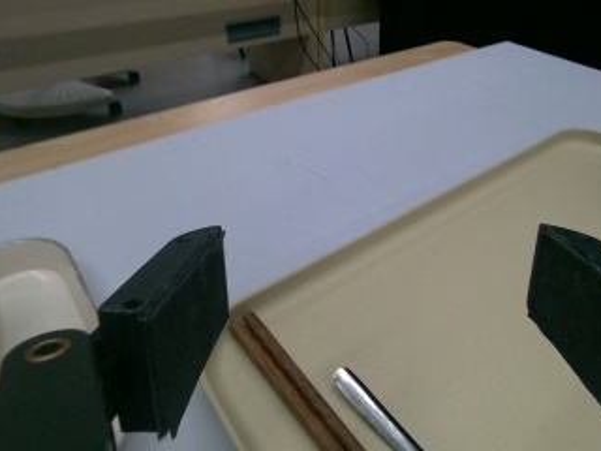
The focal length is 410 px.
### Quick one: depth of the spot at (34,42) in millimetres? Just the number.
1141

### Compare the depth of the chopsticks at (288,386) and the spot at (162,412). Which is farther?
chopsticks at (288,386)

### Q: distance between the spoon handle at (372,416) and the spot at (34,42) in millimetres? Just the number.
1344

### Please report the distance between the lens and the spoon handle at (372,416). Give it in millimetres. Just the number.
169

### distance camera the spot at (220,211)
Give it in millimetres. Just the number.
284

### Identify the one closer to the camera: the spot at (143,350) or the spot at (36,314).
spot at (143,350)

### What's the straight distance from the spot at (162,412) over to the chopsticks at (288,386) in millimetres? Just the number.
113

